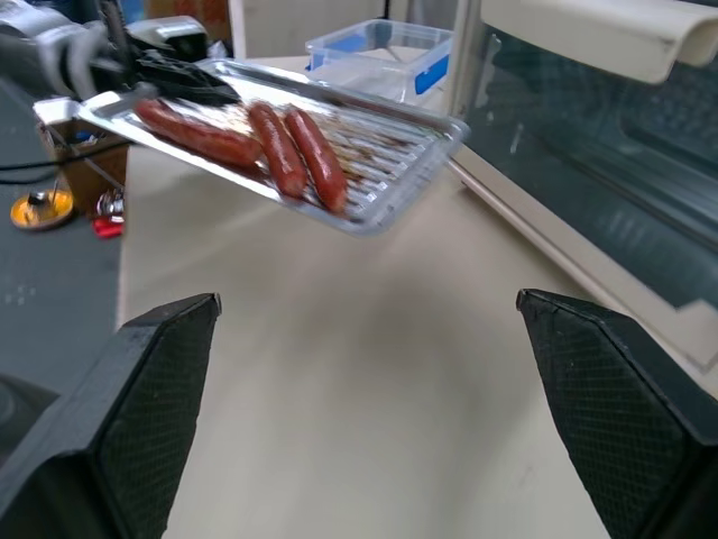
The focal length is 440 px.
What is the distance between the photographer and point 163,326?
0.245ft

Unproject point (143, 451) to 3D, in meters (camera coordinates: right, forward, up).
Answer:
(-0.030, 0.063, -0.026)

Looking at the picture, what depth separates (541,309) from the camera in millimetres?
94

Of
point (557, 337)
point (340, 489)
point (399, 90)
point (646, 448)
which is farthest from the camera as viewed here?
point (399, 90)

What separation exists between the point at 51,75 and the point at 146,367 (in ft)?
1.14

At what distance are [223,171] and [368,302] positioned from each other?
0.397 ft

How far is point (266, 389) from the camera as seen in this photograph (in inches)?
9.40

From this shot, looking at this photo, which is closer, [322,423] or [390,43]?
[322,423]

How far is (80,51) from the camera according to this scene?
30.9 cm

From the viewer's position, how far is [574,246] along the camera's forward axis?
0.962 ft

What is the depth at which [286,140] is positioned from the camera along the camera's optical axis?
25.4 cm

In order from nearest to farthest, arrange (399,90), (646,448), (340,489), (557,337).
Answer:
(646,448)
(557,337)
(340,489)
(399,90)

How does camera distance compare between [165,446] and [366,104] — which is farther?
[366,104]

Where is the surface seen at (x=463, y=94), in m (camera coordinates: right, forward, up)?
(0.088, 0.350, 0.139)

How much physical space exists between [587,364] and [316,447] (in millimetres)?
164

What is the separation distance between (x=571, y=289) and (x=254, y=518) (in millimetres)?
242

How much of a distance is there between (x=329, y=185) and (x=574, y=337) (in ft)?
0.55

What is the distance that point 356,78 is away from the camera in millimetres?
507

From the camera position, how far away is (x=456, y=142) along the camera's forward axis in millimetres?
289

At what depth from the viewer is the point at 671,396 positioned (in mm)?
60

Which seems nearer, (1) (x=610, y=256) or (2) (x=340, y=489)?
(2) (x=340, y=489)

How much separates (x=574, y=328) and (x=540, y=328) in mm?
15

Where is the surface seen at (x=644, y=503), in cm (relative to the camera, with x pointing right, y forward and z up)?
(4.2, 6.3, -3.4)
